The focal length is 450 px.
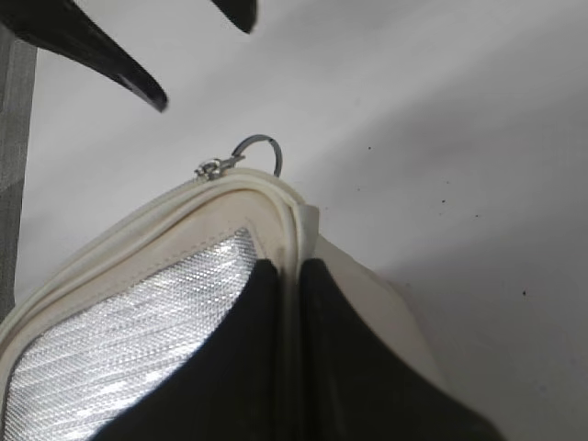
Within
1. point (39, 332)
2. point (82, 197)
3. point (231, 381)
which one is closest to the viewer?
point (231, 381)

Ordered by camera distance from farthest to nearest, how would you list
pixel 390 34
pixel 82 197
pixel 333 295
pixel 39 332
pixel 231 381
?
pixel 82 197
pixel 390 34
pixel 39 332
pixel 333 295
pixel 231 381

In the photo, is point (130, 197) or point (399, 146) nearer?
point (399, 146)

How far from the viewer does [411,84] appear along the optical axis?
347mm

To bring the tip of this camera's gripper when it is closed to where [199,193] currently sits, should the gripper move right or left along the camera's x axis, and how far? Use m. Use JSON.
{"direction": "left", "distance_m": 0.035}

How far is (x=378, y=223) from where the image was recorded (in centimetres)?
32.1

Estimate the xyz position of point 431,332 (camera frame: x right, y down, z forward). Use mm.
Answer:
(84, 79, 281)

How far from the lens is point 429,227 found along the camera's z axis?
30.3 cm

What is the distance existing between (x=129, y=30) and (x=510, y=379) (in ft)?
1.848

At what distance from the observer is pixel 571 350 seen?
243 millimetres

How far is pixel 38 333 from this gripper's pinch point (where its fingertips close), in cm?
11.3

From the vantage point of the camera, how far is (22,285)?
50.1 centimetres

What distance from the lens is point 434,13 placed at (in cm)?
35.8

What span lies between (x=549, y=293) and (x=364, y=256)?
114 millimetres

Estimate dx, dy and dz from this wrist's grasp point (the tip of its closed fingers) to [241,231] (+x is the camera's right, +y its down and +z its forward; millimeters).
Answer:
(-17, -16, 29)

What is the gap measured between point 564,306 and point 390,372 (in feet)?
0.745

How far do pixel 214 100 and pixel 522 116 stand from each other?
27.8cm

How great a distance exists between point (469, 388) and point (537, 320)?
0.054 metres

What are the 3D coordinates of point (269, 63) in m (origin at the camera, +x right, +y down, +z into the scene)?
(-0.025, -0.133, 0.429)

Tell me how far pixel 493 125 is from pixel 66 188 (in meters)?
0.455

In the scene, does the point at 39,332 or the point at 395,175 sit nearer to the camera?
the point at 39,332

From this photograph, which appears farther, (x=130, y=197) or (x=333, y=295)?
(x=130, y=197)

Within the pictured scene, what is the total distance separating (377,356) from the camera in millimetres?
76

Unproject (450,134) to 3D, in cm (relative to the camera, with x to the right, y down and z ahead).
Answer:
(10.8, -4.9, 31.8)

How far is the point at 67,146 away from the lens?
0.555 m

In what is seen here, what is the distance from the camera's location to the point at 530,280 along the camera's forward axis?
26.4cm

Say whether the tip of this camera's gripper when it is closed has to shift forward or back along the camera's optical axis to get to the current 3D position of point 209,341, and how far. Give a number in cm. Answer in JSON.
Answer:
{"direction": "back", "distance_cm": 3.9}
